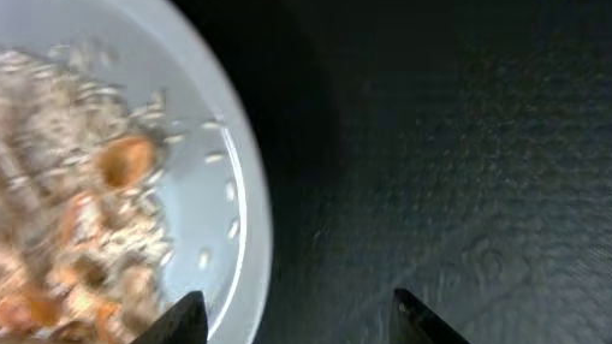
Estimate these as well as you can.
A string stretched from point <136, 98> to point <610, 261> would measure 0.163 m.
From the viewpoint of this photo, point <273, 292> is 0.142 m away.
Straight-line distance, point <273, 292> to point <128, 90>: 0.086 m.
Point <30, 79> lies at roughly 0.130 m from the camera.
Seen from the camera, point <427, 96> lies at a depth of 0.124 m.
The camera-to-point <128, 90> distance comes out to 0.128 m.
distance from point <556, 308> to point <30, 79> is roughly 0.194 m
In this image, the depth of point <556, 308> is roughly 0.131 m.
